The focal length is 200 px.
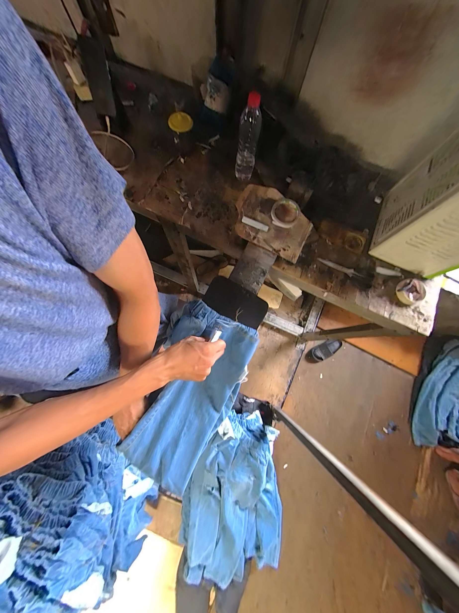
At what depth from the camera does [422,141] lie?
682 millimetres

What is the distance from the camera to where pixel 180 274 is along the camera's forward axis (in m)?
1.373

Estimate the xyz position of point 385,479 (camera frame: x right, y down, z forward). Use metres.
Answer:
(1.046, 1.163, 1.324)

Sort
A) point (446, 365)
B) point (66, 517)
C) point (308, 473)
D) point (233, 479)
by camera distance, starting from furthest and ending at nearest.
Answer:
point (446, 365) > point (308, 473) > point (233, 479) > point (66, 517)

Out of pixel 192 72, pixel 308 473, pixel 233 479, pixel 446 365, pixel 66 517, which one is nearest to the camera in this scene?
pixel 66 517

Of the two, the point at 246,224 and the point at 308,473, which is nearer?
the point at 246,224

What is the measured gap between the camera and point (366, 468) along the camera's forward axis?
1.291 m

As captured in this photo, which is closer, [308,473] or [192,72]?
[192,72]

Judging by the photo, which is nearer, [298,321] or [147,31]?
[147,31]

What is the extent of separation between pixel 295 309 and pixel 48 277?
1.411m

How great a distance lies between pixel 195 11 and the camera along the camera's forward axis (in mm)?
561

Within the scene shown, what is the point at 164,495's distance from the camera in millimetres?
1251

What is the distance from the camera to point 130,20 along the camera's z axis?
2.245ft

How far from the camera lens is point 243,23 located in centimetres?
54.8

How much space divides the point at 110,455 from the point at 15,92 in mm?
973

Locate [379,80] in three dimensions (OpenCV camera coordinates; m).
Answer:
(0.428, -0.645, 0.563)

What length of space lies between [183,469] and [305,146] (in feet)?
3.152

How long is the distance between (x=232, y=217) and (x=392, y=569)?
2.347m

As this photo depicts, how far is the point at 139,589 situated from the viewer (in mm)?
1156

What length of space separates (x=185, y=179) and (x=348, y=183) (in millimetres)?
572

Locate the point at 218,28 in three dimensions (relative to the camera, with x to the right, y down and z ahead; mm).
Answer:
(-30, -755, 534)

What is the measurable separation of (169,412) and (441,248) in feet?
2.778

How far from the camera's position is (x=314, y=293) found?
68.0cm
